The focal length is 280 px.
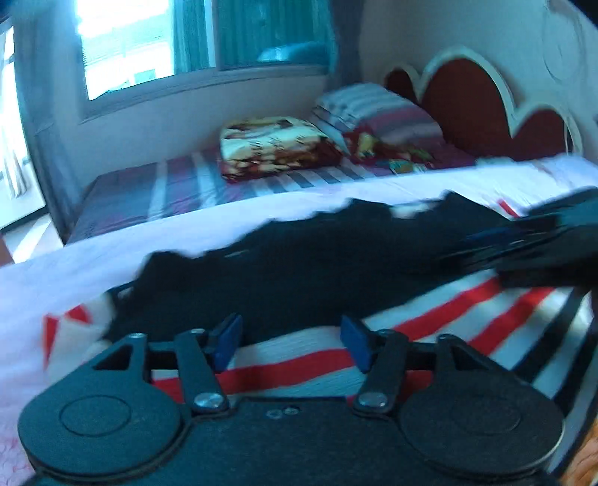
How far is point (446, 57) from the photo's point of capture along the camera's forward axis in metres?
1.09

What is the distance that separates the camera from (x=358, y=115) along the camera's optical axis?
47.17 inches

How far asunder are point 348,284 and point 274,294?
5.4cm

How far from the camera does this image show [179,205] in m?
0.95

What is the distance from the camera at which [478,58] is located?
0.90 metres

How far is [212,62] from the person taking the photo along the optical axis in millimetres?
1314

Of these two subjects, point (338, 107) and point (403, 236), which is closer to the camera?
point (403, 236)

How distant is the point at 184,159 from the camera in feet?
4.54

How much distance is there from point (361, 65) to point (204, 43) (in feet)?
3.35

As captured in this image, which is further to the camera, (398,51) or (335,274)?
(398,51)

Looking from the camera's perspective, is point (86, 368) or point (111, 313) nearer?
point (86, 368)

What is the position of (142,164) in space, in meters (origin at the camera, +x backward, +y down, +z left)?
(-1.399, -0.512, 0.875)

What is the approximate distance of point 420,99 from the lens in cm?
140.3

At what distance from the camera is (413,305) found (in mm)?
177

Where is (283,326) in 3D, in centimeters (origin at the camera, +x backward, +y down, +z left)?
(-16.7, 4.6, 0.6)

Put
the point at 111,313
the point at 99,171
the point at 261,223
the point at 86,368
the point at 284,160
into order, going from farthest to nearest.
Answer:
the point at 99,171 → the point at 284,160 → the point at 261,223 → the point at 111,313 → the point at 86,368

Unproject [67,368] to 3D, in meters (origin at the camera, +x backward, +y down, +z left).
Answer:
(-0.133, 0.081, 0.156)

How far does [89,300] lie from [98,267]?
58mm

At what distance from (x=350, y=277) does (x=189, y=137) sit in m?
1.55

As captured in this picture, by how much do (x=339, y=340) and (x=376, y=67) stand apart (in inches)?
78.97

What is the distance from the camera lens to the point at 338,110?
1.33m

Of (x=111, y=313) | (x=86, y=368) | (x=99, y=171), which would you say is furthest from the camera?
(x=99, y=171)

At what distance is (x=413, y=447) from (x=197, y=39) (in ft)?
6.13
